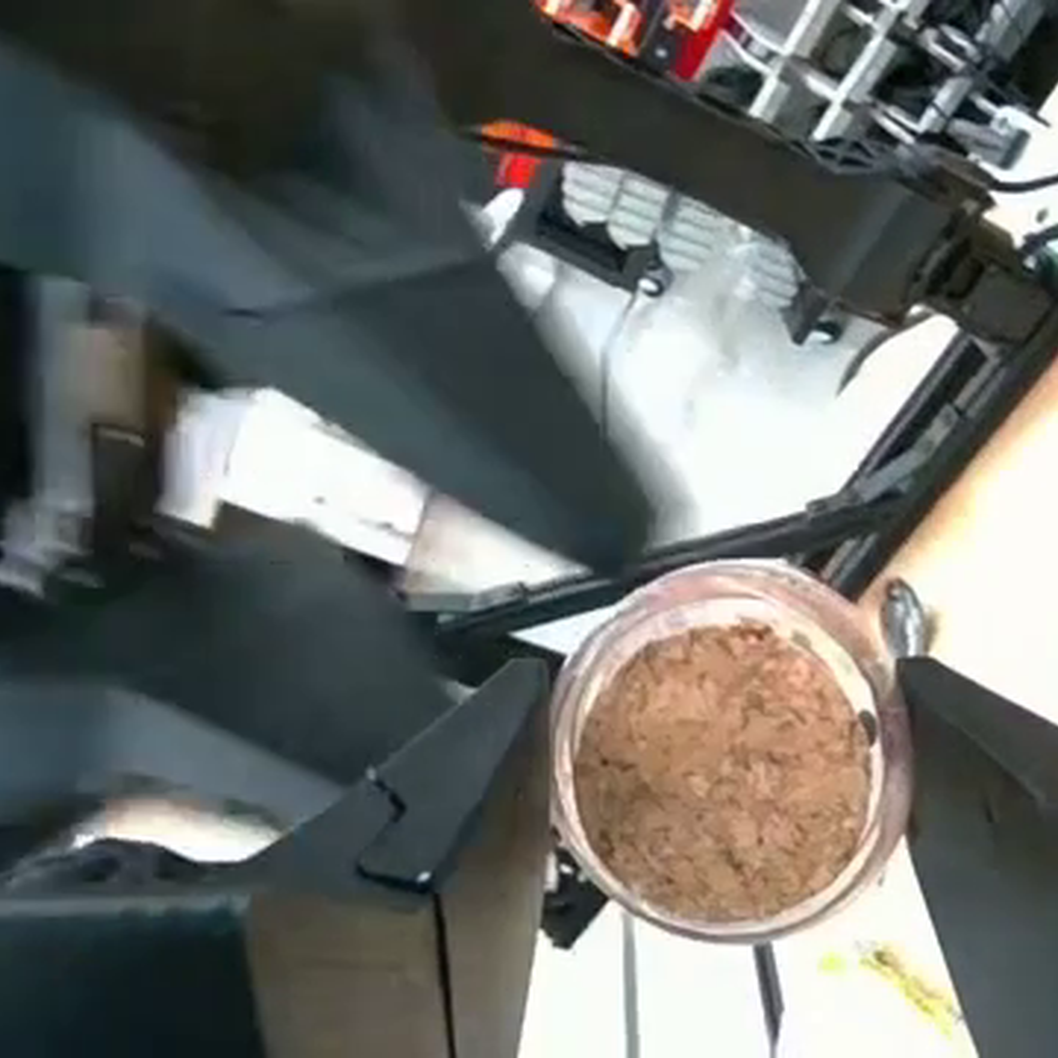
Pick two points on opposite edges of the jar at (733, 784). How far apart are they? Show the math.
Actual span ≈ 3.8 cm
Endpoints: (733, 562), (733, 941)
Span in the image = 941 − 562 = 379 px
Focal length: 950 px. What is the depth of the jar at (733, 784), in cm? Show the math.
Distance from the camera = focal length × actual span / span in the image = 950 × 3.8 / 379 = 9.5 cm
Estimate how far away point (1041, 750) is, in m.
0.08
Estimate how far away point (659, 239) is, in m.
2.62
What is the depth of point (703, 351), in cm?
362.8
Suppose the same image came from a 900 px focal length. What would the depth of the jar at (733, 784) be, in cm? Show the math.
Distance from the camera = focal length × actual span / span in the image = 900 × 3.8 / 379 = 9.0 cm
